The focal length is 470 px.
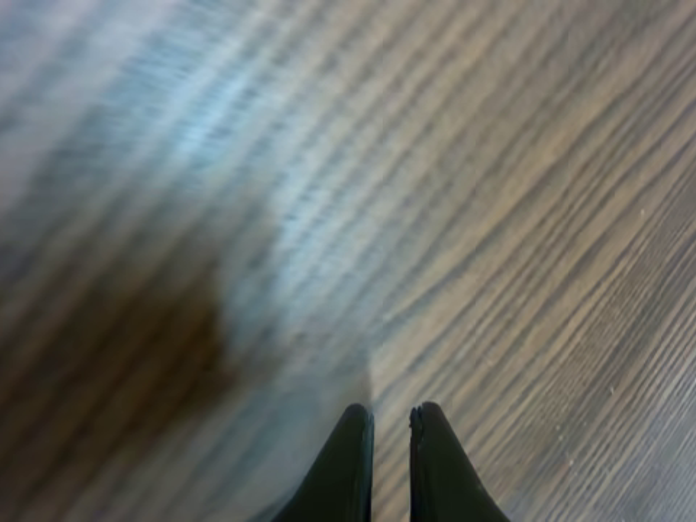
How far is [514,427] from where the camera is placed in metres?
0.14

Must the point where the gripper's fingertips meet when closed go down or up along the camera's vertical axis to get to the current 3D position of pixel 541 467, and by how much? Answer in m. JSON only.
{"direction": "down", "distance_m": 0.033}

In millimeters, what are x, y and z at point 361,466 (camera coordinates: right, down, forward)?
(2, 31, 72)

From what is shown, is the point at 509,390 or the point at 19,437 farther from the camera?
the point at 509,390

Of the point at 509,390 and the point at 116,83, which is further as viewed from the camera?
the point at 509,390

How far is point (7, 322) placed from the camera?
0.322 feet

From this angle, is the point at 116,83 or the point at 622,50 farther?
the point at 622,50

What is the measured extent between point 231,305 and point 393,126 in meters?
0.06

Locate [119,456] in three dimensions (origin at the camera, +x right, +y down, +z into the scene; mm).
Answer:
(-50, 43, 106)

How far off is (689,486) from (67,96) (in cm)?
23.7

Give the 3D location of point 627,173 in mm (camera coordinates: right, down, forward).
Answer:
(93, -29, 150)

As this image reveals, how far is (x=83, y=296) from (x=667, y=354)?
0.606 ft

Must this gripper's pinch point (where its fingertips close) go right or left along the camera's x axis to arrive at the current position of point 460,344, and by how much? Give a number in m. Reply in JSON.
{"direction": "right", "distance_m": 0.026}

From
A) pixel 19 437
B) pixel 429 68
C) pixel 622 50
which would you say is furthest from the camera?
pixel 622 50

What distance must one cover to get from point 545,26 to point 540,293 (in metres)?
0.08

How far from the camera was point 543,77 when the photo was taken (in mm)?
136

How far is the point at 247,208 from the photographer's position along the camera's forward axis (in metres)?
0.11

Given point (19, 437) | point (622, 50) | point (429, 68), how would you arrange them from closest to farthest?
point (19, 437)
point (429, 68)
point (622, 50)

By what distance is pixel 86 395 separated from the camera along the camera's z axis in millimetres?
103

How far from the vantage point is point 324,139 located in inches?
4.57

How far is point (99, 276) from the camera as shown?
0.337 feet

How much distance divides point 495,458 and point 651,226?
0.315ft

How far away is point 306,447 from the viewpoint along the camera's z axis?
12.0 cm

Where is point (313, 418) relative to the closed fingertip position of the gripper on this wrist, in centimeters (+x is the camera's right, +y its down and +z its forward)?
(-1.5, 0.6, 2.5)

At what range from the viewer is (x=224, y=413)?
11.3 cm

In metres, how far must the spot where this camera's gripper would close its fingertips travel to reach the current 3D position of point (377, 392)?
0.03

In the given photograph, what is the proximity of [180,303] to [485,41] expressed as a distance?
10.6 centimetres
